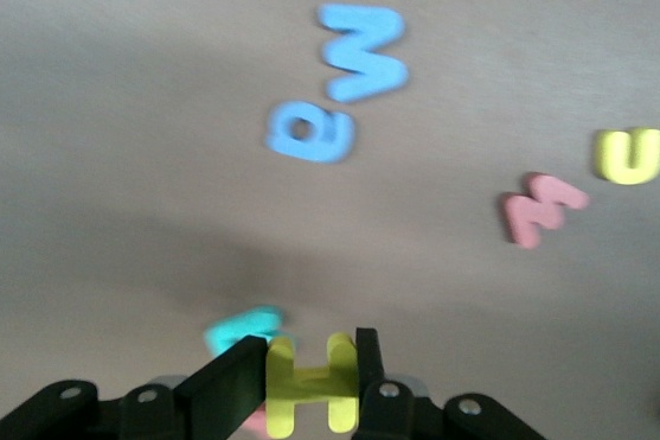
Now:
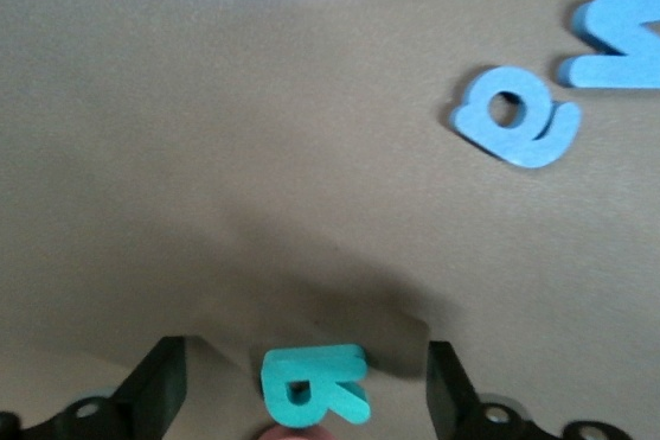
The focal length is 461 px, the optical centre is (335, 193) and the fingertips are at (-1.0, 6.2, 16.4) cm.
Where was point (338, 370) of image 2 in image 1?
[258, 325]
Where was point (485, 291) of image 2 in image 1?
[339, 245]
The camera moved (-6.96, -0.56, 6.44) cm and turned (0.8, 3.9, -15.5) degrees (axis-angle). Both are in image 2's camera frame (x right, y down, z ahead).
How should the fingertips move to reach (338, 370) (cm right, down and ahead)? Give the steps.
Same point in image 1: (258, 325)
Lens distortion: small
With the camera's turn undone = (258, 325) rotated by (-0.8, -3.9, 15.5) degrees = (191, 304)
Parallax in x = 191 - 338 = -147 px
Pixels from centre = 191 - 335 = -144 px
Depth = (focal length * move right - pixels from centre * move ahead) / parallax = (461 * (-6.96) - (-144) * 6.44) / (-147) = (-3208.56 - (-927.36)) / (-147) = -2281.2 / (-147) = 15.5 cm
Right of the camera = (x - centre x) * depth / focal length = (338 - 335) * 15.5 / 461 = 0.1 cm
Down from the camera = (y - centre y) * depth / focal length = (370 - 193) * 15.5 / 461 = 6.0 cm
Offset = (right, down, depth) - fingertips = (0.1, 6.0, 15.5) - (-1.0, 6.2, 16.4) = (1.1, -0.2, -0.9) cm
Would the fingertips close on that exact spot? yes
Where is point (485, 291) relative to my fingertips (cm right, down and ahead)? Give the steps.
Same point in image 1: (339, 245)
Lens distortion: small
With the camera's turn undone = (339, 245) rotated by (-0.8, -3.9, 15.5) degrees = (293, 247)
Parallax in x = 293 - 485 = -192 px
Pixels from centre = 293 - 335 = -42 px
Depth = (focal length * move right - pixels from centre * move ahead) / parallax = (461 * (-6.96) - (-42) * 6.44) / (-192) = (-3208.56 - (-270.48)) / (-192) = -2938.08 / (-192) = 15.3 cm
Right of the camera = (x - centre x) * depth / focal length = (485 - 335) * 15.3 / 461 = 5.0 cm
Down from the camera = (y - centre y) * depth / focal length = (291 - 193) * 15.3 / 461 = 3.3 cm
Offset = (right, down, depth) - fingertips = (5.0, 3.3, 15.3) - (-1.0, 6.2, 16.4) = (6.0, -2.9, -1.1) cm
Would the fingertips close on that exact spot? no
